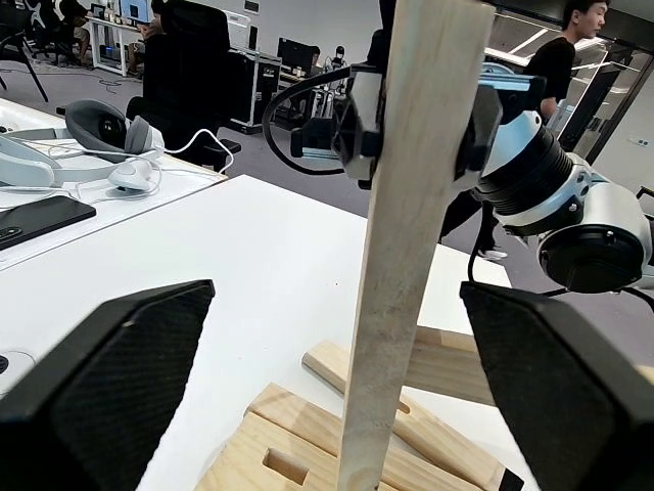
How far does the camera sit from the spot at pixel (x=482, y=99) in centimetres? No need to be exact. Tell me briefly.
Estimated at 10 cm.
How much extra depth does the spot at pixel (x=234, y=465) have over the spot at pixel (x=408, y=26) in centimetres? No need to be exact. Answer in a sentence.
My estimate is 15 cm.
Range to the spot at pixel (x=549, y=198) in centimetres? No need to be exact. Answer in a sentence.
It's about 25 cm away.
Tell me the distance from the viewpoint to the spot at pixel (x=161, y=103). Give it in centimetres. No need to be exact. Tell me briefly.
Somewhere near 148 cm.
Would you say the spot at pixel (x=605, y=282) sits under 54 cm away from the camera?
yes
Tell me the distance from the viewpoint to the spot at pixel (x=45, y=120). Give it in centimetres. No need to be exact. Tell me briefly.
Approximately 75 cm.
